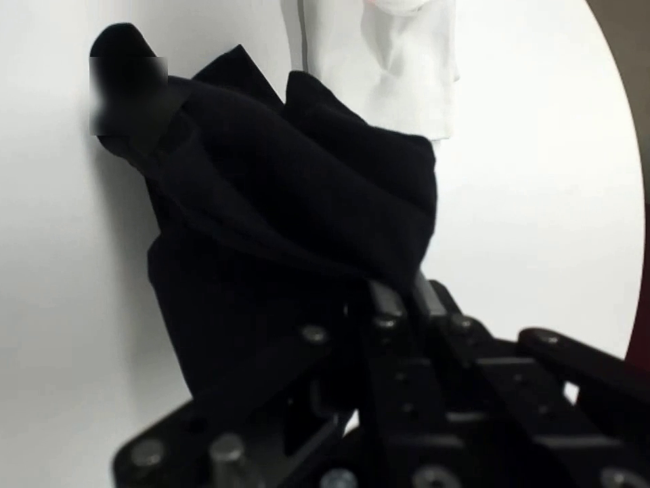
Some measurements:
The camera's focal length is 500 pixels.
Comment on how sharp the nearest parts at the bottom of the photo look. The nearest parts at the bottom look somewhat blurred.
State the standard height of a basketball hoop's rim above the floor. A standard basketball rim is 10 feet, or about 3.05 metres, above the floor.
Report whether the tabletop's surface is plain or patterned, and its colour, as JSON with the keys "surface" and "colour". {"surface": "plain", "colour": "white"}
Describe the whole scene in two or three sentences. A black mechanical gripper reaches in from the bottom and appears to be holding a piece of black fabric over a white table with a curved edge. A white cloth-like item lies near the top, and a strip of dark red shows at the right edge.
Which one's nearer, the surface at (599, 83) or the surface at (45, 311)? The surface at (599, 83) and the surface at (45, 311) differ in depth, and the closer of them is the surface at (45, 311).
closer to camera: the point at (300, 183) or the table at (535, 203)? Depth-wise, of the point at (300, 183) and the table at (535, 203), the nearer is the point at (300, 183).
